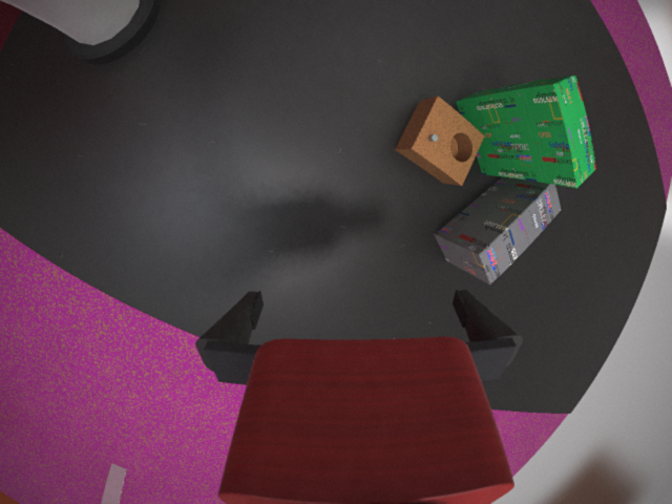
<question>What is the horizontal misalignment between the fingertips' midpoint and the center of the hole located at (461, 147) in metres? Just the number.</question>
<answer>0.152</answer>
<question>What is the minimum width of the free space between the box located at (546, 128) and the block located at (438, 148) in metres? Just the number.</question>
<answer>0.006</answer>
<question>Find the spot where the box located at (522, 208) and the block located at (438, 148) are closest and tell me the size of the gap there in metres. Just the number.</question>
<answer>0.038</answer>
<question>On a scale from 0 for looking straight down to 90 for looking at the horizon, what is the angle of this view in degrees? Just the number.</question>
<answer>23</answer>
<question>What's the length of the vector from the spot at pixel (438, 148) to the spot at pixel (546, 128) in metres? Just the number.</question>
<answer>0.093</answer>
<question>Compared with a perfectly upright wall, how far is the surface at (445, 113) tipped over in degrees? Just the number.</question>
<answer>90</answer>
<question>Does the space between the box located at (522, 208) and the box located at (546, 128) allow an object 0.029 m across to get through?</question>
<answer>No</answer>
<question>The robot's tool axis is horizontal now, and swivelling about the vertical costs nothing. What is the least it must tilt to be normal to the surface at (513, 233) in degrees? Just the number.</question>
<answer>90</answer>
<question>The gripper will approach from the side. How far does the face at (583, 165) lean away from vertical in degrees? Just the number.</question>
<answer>90</answer>
